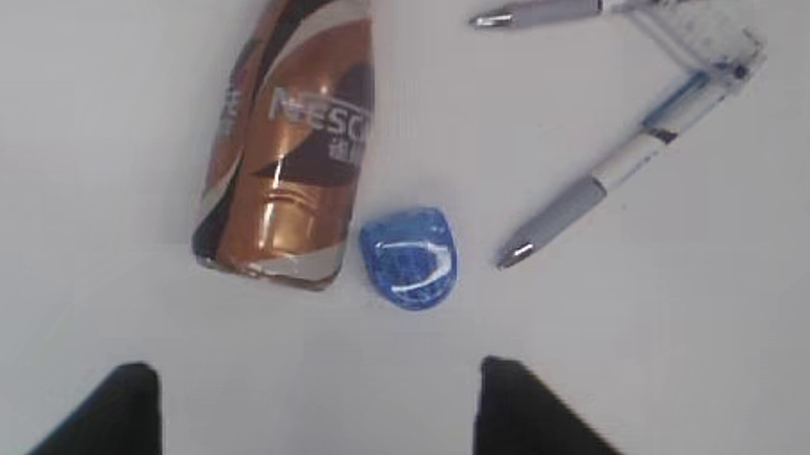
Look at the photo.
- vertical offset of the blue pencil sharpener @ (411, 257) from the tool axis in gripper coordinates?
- 7.9 centimetres down.
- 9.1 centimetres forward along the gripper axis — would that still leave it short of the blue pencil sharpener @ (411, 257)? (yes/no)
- Yes.
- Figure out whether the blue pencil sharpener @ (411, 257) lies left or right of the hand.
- Right.
